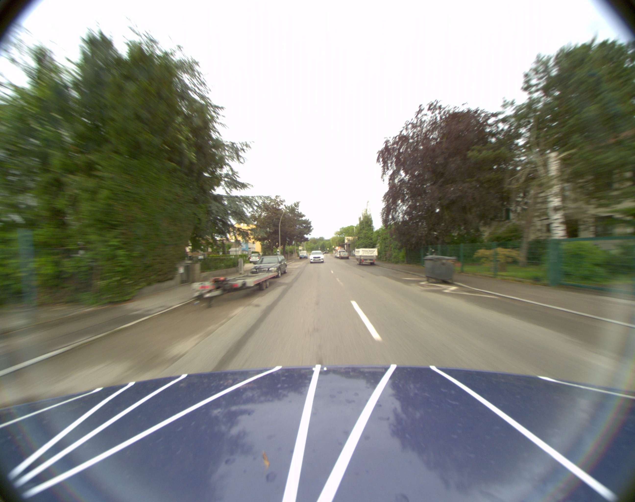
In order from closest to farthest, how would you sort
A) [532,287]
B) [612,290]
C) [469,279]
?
[612,290]
[532,287]
[469,279]

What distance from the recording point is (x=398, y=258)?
23438 millimetres

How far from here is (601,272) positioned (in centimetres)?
750

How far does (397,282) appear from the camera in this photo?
37.7 feet

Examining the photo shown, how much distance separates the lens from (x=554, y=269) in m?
7.87

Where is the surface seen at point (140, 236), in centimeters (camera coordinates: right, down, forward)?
(-600, -57, 748)

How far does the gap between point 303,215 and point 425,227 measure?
34.8m

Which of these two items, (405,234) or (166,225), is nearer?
(166,225)

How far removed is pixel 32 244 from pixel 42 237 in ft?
1.10

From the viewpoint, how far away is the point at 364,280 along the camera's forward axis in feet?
40.6

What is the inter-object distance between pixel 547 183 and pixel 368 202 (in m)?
33.6

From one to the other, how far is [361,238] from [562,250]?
3402 cm

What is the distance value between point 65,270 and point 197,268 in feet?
17.8

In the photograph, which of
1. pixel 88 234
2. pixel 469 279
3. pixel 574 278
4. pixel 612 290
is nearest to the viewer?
pixel 88 234

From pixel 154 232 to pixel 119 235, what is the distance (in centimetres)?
128

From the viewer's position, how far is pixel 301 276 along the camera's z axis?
1535 centimetres

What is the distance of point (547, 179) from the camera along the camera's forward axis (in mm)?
9557

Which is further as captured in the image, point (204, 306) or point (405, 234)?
point (405, 234)

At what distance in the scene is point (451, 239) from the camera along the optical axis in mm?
19929

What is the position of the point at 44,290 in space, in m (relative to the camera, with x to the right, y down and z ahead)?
(-8.99, 1.22, 7.32)

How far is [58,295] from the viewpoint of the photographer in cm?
744

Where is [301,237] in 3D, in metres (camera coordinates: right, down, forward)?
(-3.81, -3.58, 49.55)

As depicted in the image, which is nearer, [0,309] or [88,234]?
[88,234]
